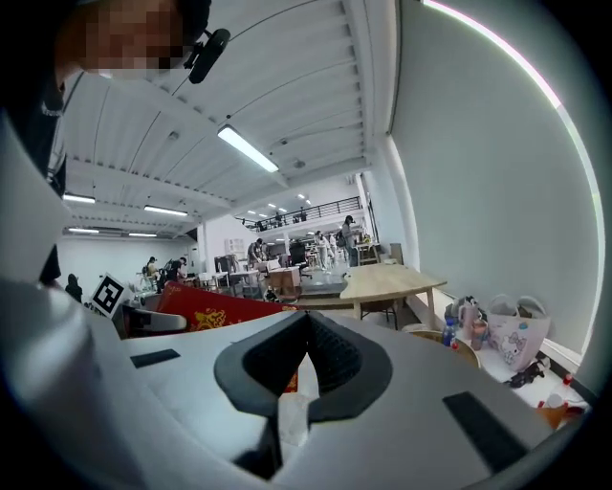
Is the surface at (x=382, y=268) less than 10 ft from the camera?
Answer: yes
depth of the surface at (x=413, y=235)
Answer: roughly 5.2 ft
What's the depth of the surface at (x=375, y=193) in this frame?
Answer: roughly 10.1 ft
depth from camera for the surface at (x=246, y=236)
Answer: roughly 17.3 ft
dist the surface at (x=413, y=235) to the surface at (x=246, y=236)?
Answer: roughly 17.0 ft
